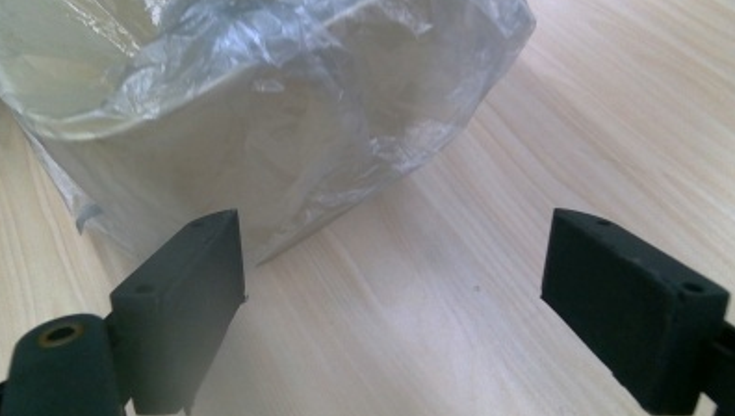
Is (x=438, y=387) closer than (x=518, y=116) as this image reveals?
Yes

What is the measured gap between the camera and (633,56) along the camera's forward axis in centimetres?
29.8

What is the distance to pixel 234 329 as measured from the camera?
0.22 m

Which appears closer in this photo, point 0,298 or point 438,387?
point 438,387

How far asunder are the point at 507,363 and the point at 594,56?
0.23 m

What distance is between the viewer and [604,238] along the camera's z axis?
83mm

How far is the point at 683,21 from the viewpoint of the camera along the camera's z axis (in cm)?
31.0

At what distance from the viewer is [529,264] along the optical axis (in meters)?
0.23

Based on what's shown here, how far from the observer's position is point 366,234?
0.803 ft

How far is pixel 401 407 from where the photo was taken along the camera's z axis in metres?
0.20

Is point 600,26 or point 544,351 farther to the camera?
point 600,26

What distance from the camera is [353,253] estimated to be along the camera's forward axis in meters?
0.24

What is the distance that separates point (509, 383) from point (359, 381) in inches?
3.02

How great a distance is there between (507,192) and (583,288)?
17.5cm

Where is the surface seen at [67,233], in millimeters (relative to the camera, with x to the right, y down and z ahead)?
(-190, 16, 250)

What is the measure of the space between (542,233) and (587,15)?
193 mm

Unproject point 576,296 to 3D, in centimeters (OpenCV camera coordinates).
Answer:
(4.6, 1.9, 8.9)
